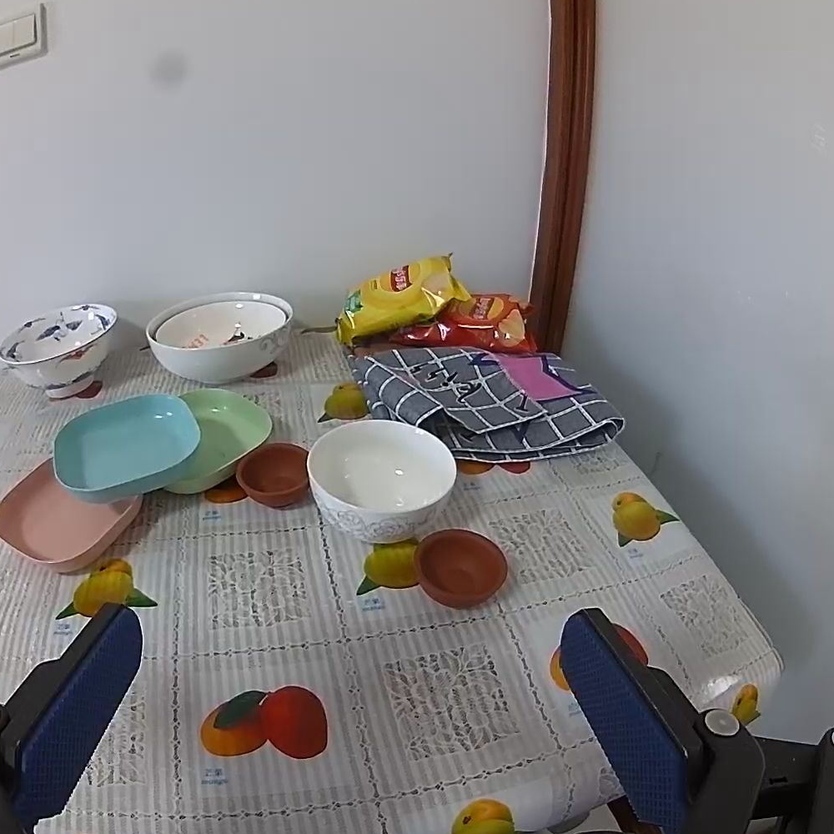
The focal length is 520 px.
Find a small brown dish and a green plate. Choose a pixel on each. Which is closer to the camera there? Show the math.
Small brown dish: at (459, 565), depth ≈ 40.0 cm
Green plate: at (237, 426), depth ≈ 55.8 cm
Compare the depths: 40.0 < 55.8
Closer: small brown dish
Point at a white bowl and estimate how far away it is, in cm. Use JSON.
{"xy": [380, 479], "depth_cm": 46.5}
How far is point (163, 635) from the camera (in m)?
0.353
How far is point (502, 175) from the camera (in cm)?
69.6
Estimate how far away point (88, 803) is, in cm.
24.4
